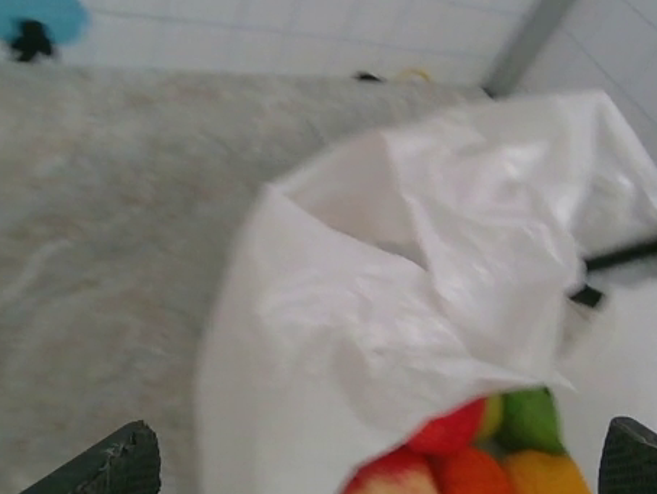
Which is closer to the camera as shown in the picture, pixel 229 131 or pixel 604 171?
pixel 604 171

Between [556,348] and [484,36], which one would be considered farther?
[484,36]

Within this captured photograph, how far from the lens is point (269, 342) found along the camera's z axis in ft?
0.559

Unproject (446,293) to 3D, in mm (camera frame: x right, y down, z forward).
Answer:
(39, 15, 186)

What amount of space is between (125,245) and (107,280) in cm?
3.3

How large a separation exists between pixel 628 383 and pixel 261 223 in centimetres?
13.8

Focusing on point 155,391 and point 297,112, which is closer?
point 155,391

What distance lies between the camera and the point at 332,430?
17.6cm

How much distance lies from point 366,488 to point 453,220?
0.628ft

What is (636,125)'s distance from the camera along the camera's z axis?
0.715m

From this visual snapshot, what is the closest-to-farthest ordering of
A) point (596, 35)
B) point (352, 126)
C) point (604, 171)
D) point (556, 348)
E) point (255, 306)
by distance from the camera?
1. point (255, 306)
2. point (556, 348)
3. point (604, 171)
4. point (352, 126)
5. point (596, 35)

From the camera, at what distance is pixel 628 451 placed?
0.081 m

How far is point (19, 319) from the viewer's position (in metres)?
0.351

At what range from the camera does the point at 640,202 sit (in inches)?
11.00

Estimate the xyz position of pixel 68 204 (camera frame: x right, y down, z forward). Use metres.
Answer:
(-0.185, -0.030, 0.419)

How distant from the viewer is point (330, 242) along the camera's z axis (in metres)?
0.180

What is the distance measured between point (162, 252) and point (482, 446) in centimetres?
27.2

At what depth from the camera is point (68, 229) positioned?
40.6cm

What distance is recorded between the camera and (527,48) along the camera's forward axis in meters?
0.806

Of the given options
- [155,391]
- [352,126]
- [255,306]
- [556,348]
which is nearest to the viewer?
[255,306]

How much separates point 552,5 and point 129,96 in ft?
1.907

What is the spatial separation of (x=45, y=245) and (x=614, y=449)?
38.5 centimetres

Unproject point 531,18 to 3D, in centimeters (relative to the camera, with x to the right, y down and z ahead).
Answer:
(29.1, -32.7, 79.1)
